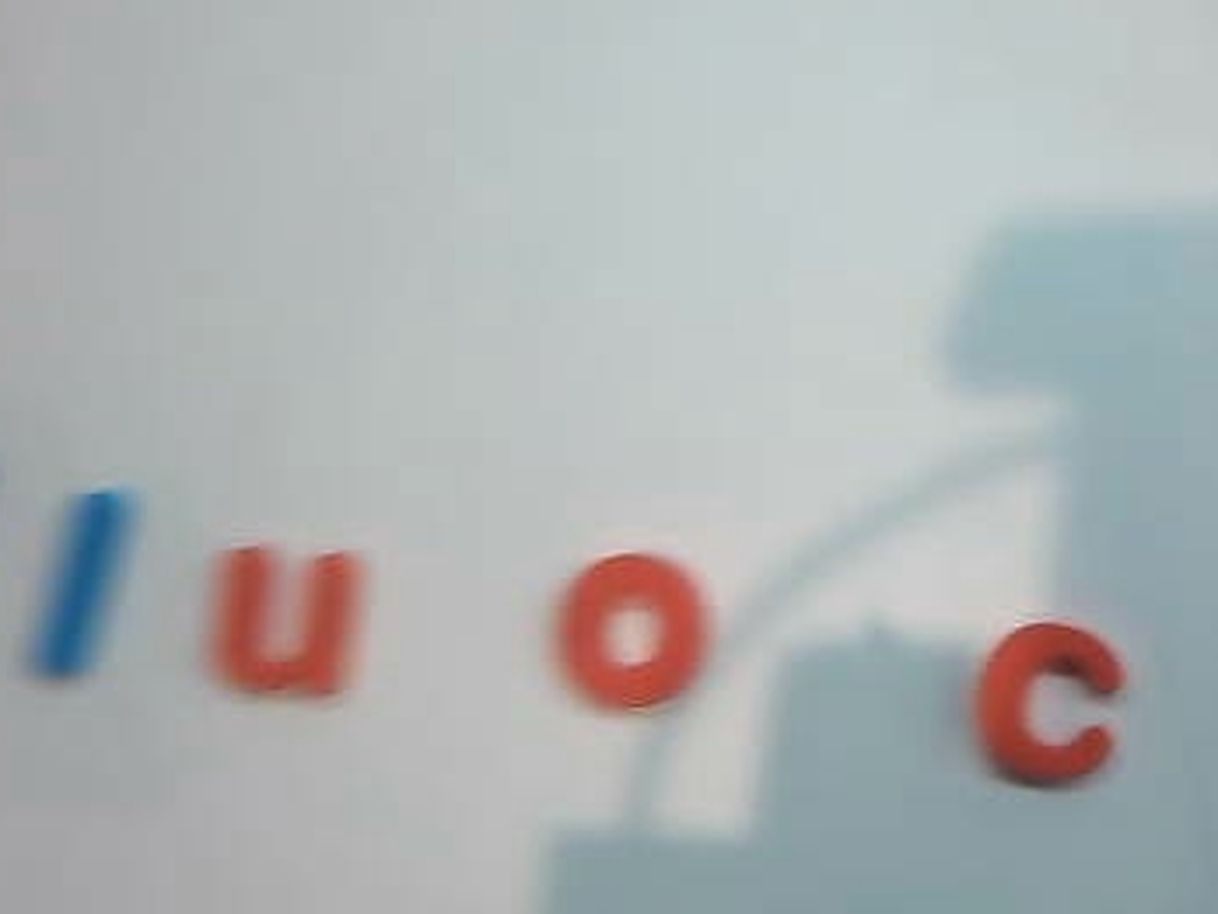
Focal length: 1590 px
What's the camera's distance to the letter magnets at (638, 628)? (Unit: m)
0.260
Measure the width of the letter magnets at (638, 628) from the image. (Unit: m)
0.025
